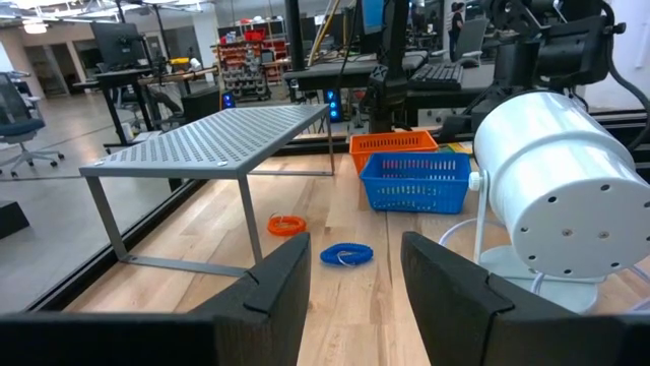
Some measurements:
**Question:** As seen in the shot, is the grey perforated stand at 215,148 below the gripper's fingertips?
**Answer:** No.

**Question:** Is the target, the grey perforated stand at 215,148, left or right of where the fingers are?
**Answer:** Left.

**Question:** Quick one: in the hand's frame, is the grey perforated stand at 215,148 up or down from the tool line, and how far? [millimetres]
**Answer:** Down: 37 millimetres.

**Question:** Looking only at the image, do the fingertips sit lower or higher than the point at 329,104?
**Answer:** Lower.

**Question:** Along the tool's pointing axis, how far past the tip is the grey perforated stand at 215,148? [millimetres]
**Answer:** Approx. 289 millimetres.

